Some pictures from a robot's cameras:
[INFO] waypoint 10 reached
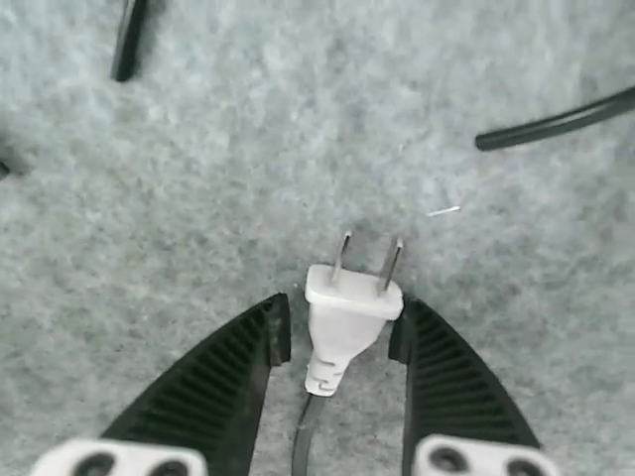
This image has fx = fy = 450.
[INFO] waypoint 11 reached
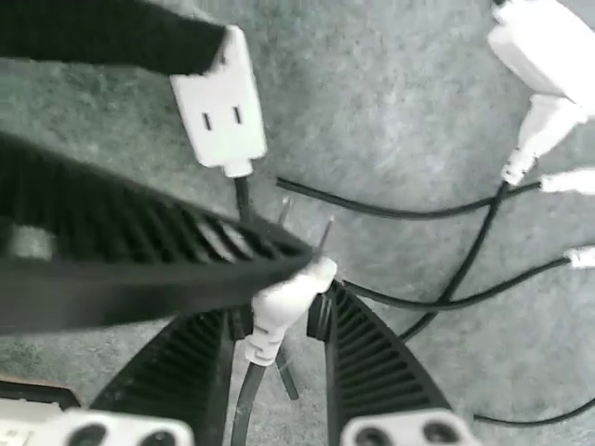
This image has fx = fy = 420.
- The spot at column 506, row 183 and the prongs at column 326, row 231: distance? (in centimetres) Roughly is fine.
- 9 cm.
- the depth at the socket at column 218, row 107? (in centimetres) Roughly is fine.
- 16 cm.
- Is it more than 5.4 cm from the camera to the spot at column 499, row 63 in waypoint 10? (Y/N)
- Y.
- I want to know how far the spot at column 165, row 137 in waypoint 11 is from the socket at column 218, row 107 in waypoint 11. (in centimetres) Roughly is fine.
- 3 cm.
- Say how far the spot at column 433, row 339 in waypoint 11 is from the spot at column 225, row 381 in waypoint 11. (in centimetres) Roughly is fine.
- 16 cm.
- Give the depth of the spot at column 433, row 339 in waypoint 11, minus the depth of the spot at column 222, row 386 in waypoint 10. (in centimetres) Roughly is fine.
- 14 cm.
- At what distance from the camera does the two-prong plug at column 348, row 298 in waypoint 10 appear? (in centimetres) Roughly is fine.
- 12 cm.
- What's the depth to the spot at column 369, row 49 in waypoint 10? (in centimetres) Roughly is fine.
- 10 cm.
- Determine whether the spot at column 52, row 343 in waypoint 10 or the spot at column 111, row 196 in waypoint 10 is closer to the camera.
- The spot at column 111, row 196 in waypoint 10.
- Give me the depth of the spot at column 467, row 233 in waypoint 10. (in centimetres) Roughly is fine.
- 12 cm.
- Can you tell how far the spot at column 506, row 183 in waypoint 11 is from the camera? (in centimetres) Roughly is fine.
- 19 cm.
